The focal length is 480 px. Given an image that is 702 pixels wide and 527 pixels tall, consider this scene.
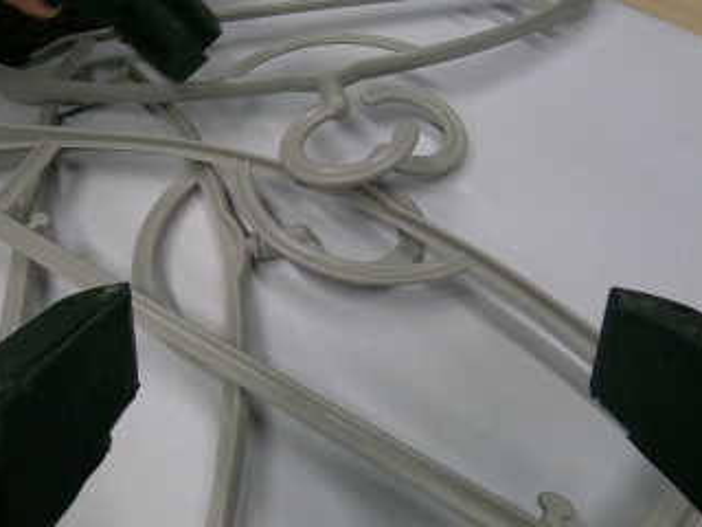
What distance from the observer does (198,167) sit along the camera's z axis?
24.1 cm

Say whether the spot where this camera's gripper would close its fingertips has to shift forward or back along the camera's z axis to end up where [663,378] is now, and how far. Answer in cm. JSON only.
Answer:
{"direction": "back", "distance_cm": 3.7}

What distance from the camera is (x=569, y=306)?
0.684 feet

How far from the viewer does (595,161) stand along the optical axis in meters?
0.259

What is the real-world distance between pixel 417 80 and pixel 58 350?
11.07 inches

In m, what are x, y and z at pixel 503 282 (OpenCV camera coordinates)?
(0.062, 0.008, 0.199)

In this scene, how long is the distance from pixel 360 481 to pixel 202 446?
58 mm

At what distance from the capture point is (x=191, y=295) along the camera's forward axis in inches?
8.18

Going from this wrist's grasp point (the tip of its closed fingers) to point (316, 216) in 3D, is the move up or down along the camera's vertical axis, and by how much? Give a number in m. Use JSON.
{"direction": "up", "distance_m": 0.030}

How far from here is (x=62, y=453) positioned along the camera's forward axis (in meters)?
0.063

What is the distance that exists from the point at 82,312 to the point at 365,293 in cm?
14.7

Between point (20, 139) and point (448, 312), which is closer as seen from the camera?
point (448, 312)

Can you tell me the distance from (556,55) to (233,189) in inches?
9.09

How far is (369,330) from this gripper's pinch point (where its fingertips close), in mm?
90

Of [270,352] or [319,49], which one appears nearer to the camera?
[270,352]

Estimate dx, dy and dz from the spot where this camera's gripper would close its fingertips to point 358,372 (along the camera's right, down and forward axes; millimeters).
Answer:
(2, 36, 76)

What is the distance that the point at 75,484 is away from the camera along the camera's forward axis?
0.217ft

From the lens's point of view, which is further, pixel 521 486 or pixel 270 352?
pixel 270 352

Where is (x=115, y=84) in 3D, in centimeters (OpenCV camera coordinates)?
(-14.4, -10.9, 27.9)

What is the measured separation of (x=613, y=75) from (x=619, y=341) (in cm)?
28.0

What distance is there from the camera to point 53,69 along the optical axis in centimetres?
30.7

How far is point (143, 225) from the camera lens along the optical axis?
22.0cm

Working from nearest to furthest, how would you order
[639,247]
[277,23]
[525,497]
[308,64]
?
[525,497] → [639,247] → [308,64] → [277,23]

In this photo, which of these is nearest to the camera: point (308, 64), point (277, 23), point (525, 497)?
point (525, 497)

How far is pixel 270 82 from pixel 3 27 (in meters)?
0.180

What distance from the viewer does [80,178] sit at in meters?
0.248

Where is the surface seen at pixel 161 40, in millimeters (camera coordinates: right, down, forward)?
(-90, -105, 218)
